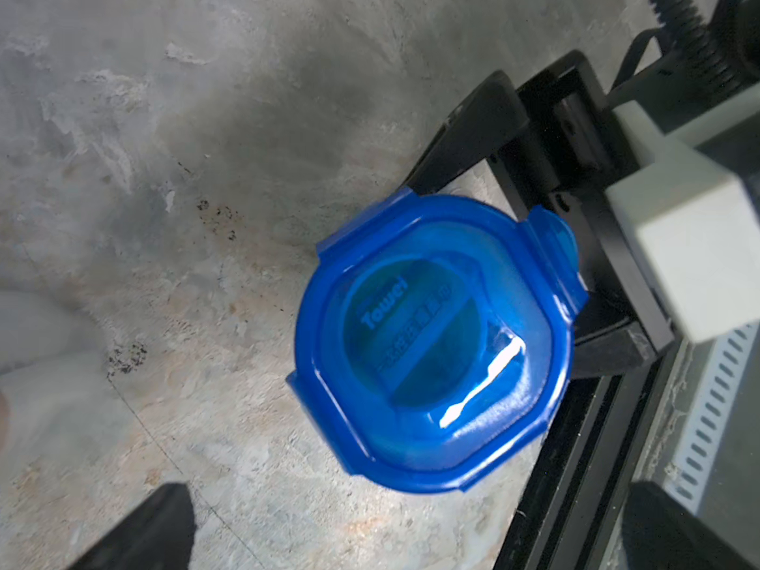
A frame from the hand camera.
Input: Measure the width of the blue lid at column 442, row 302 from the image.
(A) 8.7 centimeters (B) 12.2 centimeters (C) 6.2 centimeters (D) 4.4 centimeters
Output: (A)
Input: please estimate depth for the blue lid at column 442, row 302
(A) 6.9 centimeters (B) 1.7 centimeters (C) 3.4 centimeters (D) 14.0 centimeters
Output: (D)
